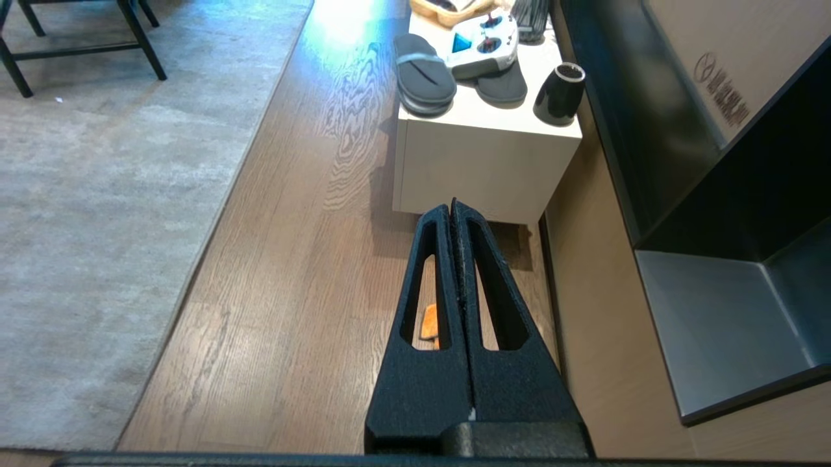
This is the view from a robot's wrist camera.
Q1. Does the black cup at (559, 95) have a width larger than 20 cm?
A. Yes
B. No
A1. B

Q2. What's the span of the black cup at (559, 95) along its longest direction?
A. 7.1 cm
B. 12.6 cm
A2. B

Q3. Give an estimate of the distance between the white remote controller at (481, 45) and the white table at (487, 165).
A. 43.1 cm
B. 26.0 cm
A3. B

